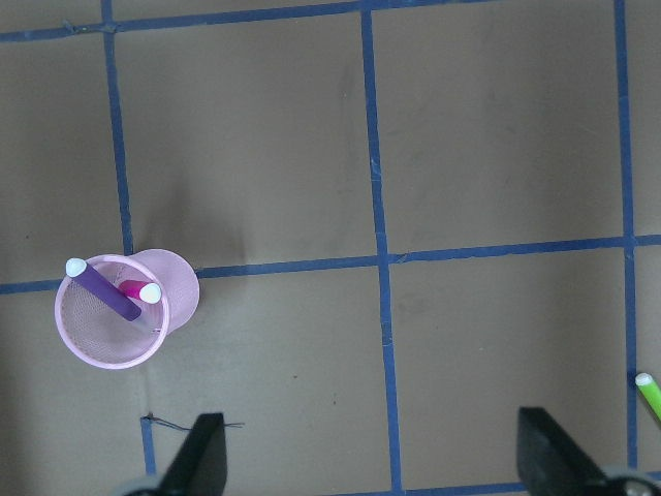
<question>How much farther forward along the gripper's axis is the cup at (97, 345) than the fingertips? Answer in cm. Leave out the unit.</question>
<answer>23</answer>
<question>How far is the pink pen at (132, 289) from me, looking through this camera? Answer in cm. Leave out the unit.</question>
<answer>40</answer>
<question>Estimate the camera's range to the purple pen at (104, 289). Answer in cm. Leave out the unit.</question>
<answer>38</answer>
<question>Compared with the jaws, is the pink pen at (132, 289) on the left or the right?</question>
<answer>left</answer>
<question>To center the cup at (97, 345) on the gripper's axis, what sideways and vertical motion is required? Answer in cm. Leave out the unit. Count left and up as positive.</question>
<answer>(+21, -5)</answer>
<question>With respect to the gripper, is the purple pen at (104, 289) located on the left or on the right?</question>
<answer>left</answer>
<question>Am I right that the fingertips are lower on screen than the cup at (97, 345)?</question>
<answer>yes</answer>
